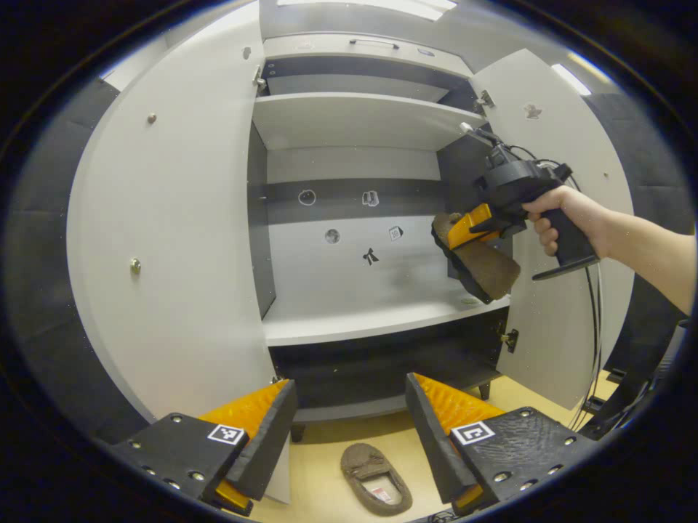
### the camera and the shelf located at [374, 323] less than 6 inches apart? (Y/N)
N

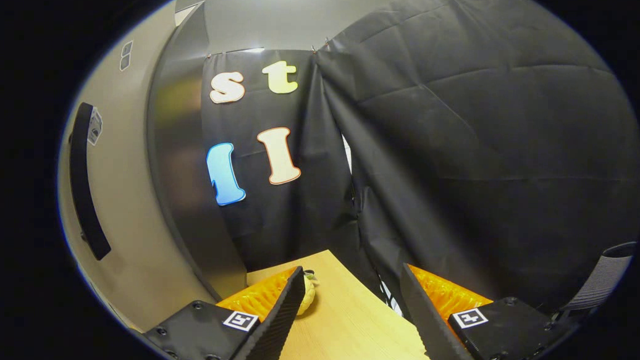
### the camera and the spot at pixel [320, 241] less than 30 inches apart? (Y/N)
N

